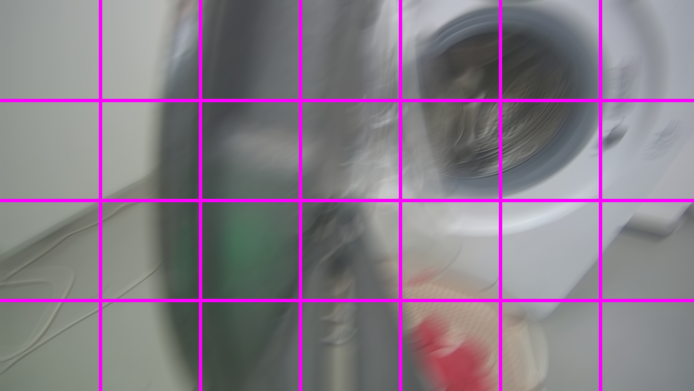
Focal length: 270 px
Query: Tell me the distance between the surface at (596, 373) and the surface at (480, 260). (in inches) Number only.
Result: 14.4
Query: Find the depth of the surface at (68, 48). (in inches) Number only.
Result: 24.7
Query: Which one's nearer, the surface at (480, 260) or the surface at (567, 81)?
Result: surface at (567, 81)
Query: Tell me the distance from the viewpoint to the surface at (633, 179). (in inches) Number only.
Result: 17.4
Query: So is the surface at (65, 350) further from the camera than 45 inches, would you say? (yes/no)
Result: no
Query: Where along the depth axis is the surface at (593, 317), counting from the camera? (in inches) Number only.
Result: 27.2
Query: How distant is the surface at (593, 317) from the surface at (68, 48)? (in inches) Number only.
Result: 60.9
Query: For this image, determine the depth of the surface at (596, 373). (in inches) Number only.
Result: 22.3
